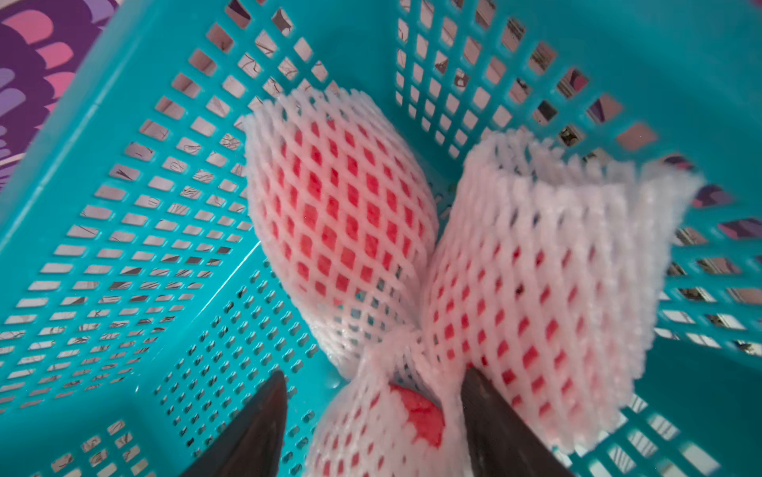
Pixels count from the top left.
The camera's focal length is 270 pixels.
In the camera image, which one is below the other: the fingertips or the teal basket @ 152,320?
the fingertips
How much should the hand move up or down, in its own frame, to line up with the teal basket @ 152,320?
3.7 centimetres down
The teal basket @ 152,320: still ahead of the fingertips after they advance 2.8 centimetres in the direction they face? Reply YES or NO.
YES
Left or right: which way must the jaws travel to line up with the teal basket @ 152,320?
left
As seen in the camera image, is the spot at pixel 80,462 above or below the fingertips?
below
